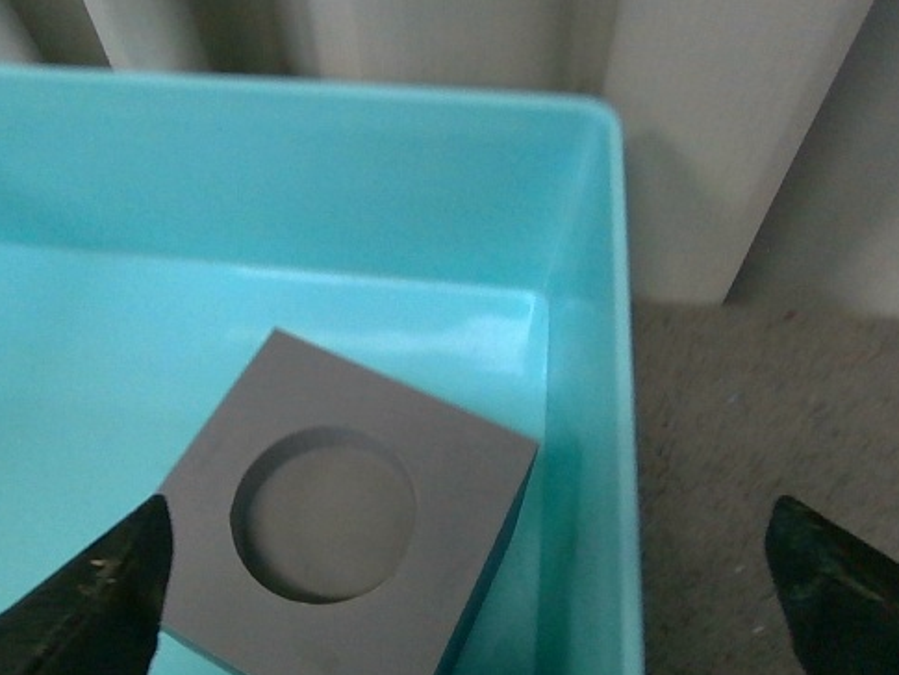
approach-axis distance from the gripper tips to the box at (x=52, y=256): 25.9cm
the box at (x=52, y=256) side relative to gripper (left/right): left
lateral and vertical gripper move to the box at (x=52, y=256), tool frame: left: 17.7cm; down: 7.2cm
